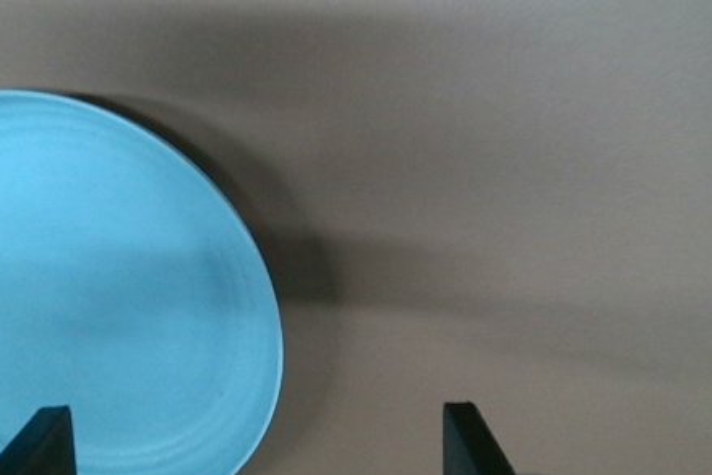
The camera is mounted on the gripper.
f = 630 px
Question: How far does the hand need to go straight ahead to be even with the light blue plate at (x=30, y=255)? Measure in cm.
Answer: Approx. 11.7 centimeters.

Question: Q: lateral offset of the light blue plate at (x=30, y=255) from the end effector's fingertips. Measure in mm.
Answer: Something like 109 millimeters to the left.

